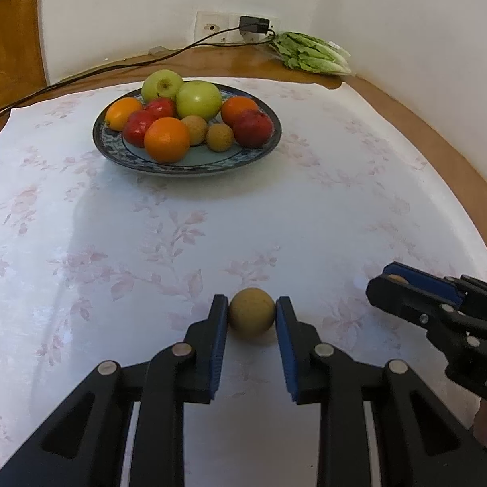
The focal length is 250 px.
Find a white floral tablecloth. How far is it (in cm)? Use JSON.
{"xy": [299, 205], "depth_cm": 18.9}
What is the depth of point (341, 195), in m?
0.208
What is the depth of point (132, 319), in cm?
11.7
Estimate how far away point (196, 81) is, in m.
0.191
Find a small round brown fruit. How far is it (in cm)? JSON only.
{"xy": [252, 315], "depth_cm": 11.2}
